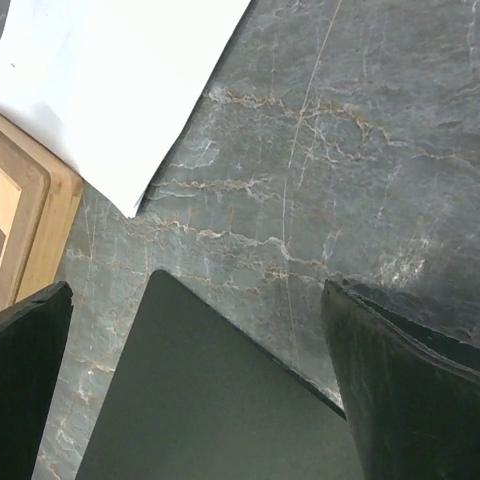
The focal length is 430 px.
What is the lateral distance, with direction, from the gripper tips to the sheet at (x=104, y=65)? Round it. 5 centimetres left.
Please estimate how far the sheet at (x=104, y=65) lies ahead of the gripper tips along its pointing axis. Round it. About 15 centimetres.
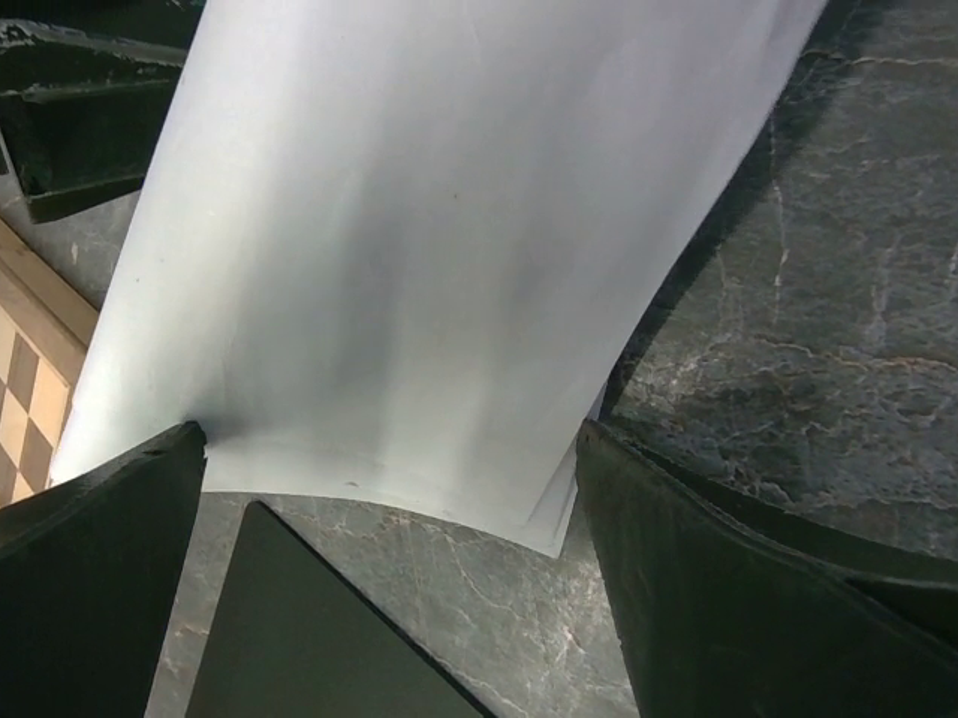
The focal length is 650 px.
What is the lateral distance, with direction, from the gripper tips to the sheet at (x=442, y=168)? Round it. 1 centimetre right.
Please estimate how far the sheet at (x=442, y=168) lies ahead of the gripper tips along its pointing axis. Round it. About 3 centimetres.
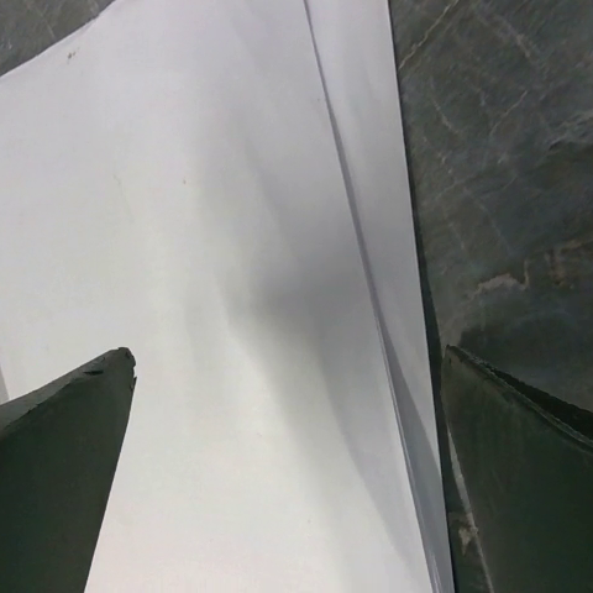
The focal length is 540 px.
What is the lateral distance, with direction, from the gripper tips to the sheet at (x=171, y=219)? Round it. 4 centimetres left.
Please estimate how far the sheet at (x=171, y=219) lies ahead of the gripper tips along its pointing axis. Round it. About 6 centimetres.
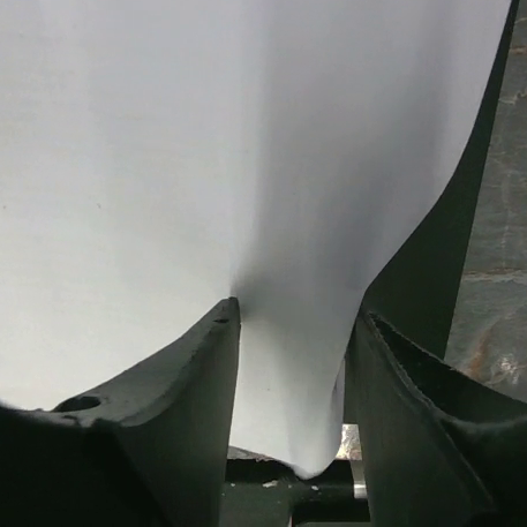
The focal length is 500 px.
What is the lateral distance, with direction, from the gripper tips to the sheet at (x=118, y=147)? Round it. 5 centimetres left.
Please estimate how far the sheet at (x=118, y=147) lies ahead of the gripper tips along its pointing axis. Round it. About 4 centimetres.
